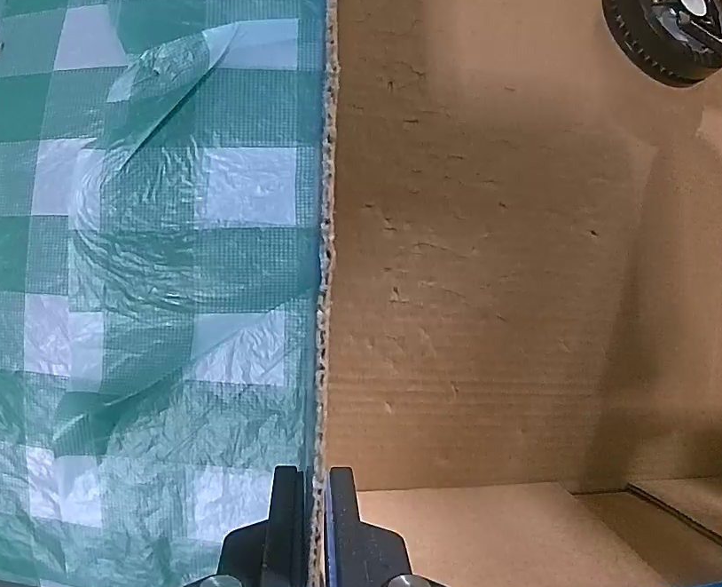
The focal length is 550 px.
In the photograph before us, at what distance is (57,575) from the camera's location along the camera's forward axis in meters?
0.175

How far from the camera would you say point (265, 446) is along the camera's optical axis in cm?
18.3

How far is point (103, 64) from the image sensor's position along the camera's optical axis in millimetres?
180

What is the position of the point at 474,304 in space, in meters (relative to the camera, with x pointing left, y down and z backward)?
(-0.040, 0.003, -0.189)

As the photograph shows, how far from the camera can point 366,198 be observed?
18.7 centimetres

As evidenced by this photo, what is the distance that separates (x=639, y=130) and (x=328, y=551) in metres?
0.198

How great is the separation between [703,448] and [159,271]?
9.24 inches

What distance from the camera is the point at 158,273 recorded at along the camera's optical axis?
181 mm

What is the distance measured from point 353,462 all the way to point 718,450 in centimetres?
16.6

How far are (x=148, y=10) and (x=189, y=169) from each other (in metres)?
0.072

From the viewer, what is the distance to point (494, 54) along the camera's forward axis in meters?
0.192

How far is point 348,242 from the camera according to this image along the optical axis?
0.610 feet

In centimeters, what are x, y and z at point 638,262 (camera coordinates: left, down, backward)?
(-11.0, -1.4, -19.6)

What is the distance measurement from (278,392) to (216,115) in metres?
0.101

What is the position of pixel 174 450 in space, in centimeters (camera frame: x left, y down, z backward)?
(6.6, 5.6, -18.0)

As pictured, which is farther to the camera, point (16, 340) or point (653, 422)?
point (653, 422)

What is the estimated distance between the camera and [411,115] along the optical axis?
0.189 metres

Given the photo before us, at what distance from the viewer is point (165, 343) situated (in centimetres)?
18.0

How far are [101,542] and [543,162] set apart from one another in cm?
22.2
